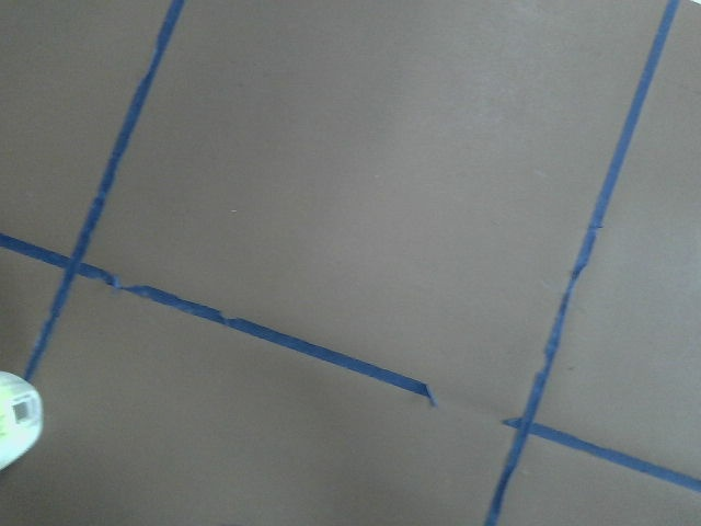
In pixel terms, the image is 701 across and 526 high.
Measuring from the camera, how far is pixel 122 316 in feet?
1.343

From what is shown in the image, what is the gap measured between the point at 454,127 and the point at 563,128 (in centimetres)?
9.6

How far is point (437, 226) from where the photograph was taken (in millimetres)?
427

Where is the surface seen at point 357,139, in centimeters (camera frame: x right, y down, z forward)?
(0.5, -10.3, 42.7)

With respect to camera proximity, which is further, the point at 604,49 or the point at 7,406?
the point at 604,49

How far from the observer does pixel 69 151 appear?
414mm

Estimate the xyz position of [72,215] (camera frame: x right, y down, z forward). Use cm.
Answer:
(-22.7, -3.7, 41.1)

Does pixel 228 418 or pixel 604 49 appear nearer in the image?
pixel 228 418

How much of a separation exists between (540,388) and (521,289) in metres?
0.084

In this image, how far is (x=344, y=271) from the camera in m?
0.421

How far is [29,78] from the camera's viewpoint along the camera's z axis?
0.415 m

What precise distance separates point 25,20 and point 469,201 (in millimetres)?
399

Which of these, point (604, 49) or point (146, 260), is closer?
point (146, 260)

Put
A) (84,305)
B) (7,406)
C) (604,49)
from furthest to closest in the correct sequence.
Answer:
1. (604,49)
2. (84,305)
3. (7,406)

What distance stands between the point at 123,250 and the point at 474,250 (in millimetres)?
290

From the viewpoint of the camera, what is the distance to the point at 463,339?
423 millimetres

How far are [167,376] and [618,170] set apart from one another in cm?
41.7

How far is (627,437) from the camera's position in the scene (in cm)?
42.6

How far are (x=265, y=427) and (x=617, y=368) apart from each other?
299 mm

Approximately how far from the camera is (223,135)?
42.1cm

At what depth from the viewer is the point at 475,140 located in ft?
1.417

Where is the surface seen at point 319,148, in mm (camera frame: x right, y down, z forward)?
(-27, -95, 425)

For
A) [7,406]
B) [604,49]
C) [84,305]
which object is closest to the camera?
[7,406]
